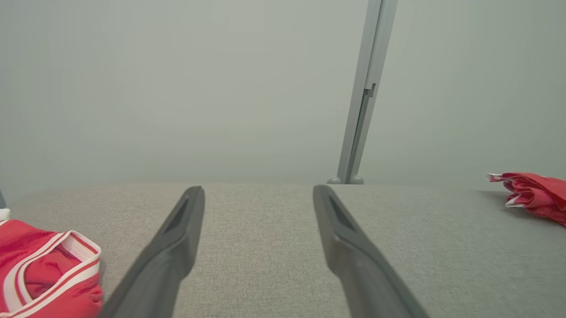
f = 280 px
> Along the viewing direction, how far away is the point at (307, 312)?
The depth is 227 mm.
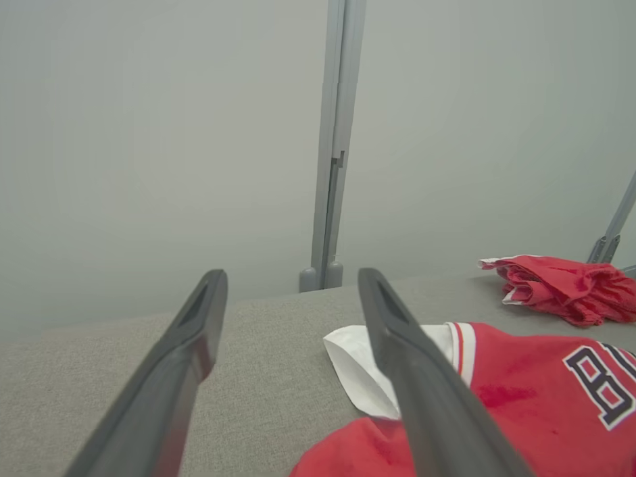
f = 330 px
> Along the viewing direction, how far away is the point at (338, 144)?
The depth is 684 mm.
